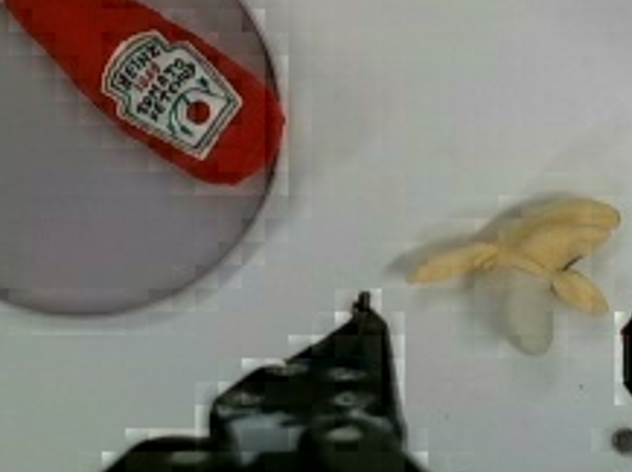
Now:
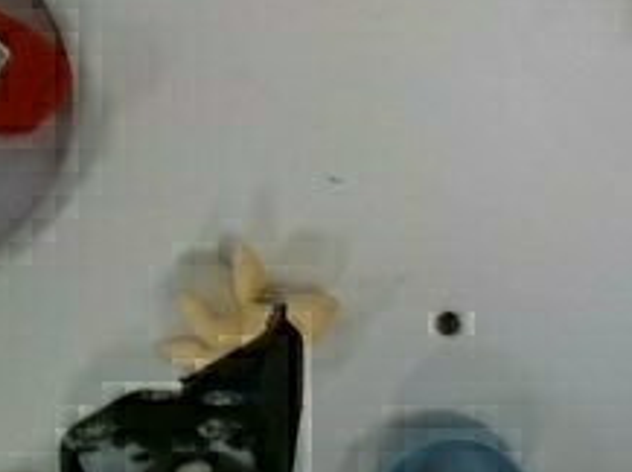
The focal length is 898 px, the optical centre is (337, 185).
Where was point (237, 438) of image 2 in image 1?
on the gripper
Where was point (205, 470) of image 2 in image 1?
on the gripper
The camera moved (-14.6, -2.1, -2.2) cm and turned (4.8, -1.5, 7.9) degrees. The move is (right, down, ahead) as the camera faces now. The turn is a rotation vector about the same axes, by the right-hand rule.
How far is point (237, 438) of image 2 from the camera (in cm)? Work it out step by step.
In image 1: it moves with the camera, so can't triangulate
Depth ≈ 11.2 cm
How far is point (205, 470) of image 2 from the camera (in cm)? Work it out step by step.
In image 1: it moves with the camera, so can't triangulate
Depth ≈ 10.0 cm
